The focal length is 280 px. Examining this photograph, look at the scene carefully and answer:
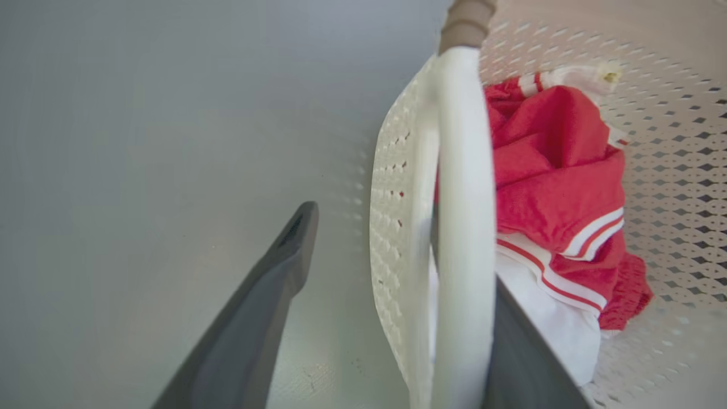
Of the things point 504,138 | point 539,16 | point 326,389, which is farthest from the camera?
point 326,389

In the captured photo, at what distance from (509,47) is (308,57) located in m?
0.14

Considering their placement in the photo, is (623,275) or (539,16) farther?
(623,275)

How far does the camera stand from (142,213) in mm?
185

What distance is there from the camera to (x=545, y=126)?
0.16 metres

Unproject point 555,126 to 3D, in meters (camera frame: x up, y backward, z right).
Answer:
(0.038, -0.154, 0.110)

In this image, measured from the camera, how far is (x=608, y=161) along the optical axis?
0.498 ft

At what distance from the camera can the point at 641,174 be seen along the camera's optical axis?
0.22m

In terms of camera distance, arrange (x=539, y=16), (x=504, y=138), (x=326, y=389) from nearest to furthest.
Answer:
(x=539, y=16)
(x=504, y=138)
(x=326, y=389)

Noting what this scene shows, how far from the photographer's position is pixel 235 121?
19.6cm

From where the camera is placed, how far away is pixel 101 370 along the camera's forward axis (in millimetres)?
180

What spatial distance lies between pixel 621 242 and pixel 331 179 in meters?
0.19

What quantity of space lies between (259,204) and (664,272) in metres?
0.32

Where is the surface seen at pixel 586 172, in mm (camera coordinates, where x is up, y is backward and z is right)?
(12, -145, 121)

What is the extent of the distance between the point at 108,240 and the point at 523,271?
10.51 inches

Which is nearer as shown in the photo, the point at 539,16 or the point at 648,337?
the point at 539,16

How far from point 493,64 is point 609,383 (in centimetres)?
21.0

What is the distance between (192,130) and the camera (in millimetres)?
191

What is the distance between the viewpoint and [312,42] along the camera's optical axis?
8.14 inches

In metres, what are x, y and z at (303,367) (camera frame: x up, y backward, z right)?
(-0.130, -0.207, -0.044)

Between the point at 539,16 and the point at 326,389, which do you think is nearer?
the point at 539,16

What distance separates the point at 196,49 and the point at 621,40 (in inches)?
10.26

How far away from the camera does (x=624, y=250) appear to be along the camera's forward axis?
16.6cm
